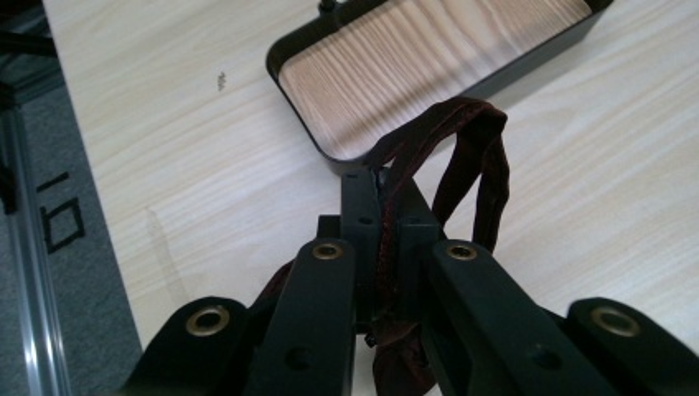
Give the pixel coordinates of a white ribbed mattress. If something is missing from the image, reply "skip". skip
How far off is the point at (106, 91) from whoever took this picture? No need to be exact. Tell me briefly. 27 centimetres from the camera.
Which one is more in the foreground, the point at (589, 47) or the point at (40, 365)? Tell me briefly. Should be the point at (589, 47).
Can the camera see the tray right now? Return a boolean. True
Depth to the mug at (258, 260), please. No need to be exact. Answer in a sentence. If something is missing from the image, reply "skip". skip
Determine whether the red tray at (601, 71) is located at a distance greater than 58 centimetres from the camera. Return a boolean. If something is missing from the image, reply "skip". skip
